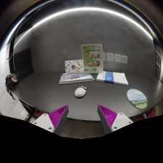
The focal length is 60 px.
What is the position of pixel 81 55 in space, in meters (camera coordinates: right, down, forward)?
(0.003, -0.296, 0.696)

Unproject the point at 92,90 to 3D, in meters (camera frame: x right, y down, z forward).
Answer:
(0.077, 0.064, 0.430)

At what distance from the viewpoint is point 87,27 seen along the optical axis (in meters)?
0.53

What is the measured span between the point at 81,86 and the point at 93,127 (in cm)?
104.6

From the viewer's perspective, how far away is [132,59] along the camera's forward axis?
591mm

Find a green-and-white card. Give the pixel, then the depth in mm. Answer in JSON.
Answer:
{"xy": [92, 54], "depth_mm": 601}

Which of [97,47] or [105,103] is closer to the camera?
[105,103]

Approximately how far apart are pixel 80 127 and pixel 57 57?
1.29 metres

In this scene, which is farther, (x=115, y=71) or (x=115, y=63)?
(x=115, y=71)

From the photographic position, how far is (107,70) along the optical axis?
0.73 m

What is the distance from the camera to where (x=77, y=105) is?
1.040ft

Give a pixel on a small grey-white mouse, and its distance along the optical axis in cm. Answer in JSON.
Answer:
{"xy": [80, 92], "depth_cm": 36.5}

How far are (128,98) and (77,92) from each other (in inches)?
13.05

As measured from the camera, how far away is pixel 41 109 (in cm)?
27.4

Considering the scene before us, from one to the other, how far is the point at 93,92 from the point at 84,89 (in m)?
0.06

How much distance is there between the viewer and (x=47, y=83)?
1.793 feet

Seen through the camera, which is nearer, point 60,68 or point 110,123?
point 110,123

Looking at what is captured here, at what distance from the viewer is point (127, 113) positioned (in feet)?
0.73

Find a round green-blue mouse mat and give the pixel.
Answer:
(137, 98)

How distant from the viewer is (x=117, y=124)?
6.2cm

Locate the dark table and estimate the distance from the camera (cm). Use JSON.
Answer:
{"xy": [51, 91], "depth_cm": 43.2}

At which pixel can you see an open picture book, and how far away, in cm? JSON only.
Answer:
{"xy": [76, 73], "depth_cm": 71.0}
